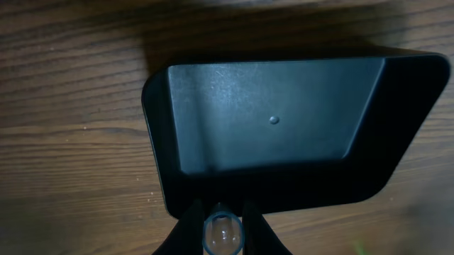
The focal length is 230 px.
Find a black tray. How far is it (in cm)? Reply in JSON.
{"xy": [282, 134], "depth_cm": 19.8}
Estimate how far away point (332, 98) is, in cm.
18.4
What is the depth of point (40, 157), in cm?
18.2
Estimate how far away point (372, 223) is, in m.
0.314
